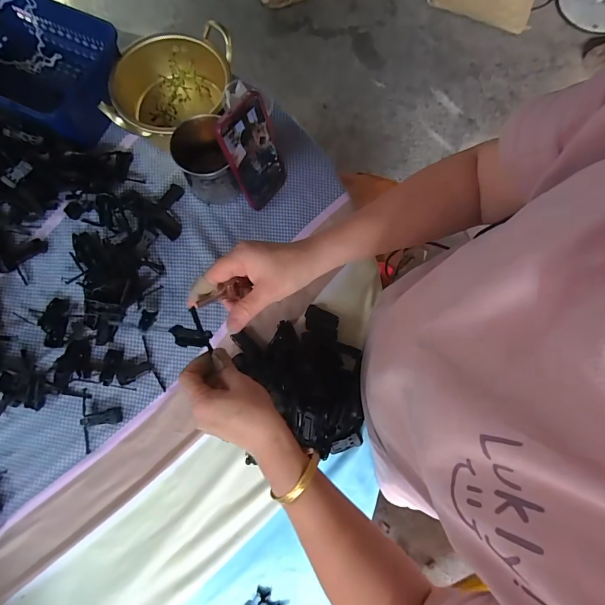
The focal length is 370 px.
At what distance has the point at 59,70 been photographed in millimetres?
623

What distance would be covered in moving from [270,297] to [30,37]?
2.208 feet

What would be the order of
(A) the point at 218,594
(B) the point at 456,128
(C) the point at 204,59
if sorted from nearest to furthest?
(A) the point at 218,594 → (C) the point at 204,59 → (B) the point at 456,128

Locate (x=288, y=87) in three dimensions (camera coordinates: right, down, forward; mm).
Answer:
(-60, -898, 1513)

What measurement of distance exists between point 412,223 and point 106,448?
1.557ft

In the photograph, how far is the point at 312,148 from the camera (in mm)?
586

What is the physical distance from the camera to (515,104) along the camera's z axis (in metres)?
1.587

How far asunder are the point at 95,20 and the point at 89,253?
346 millimetres

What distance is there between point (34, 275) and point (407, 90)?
163.6 centimetres

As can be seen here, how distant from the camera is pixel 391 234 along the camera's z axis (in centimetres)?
37.0

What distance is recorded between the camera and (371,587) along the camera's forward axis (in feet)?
0.947

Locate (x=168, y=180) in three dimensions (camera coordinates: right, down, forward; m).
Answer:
(-0.213, -0.194, 0.572)

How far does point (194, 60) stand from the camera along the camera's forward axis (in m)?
0.590

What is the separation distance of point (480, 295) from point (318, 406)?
0.280m

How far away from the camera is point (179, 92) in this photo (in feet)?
1.939

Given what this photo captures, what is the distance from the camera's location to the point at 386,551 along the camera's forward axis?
312 mm

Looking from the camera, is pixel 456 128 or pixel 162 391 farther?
pixel 456 128

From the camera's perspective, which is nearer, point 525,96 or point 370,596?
point 370,596

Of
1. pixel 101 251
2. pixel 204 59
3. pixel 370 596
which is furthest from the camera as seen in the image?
pixel 204 59

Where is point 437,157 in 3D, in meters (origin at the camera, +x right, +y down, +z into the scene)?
(0.575, -0.620, 1.566)

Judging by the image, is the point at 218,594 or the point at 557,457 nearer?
the point at 557,457

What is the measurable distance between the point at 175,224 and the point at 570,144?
18.98 inches

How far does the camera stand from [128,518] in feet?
1.526
